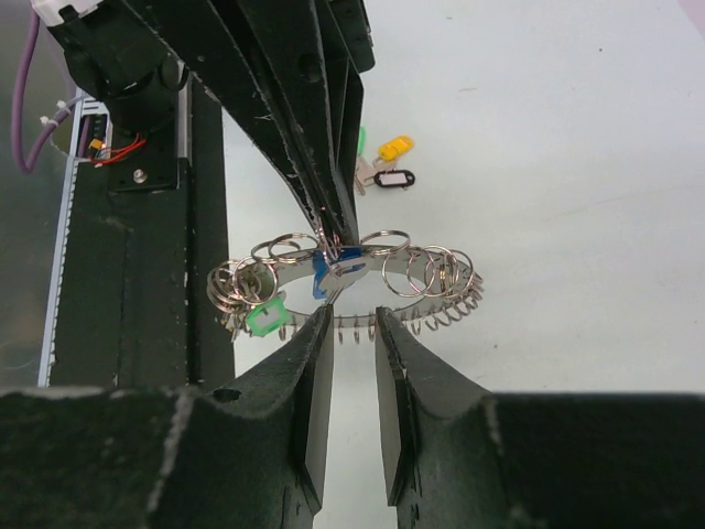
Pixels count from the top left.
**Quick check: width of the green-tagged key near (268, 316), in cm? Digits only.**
2.1

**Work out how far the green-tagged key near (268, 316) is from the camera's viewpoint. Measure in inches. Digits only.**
8.7

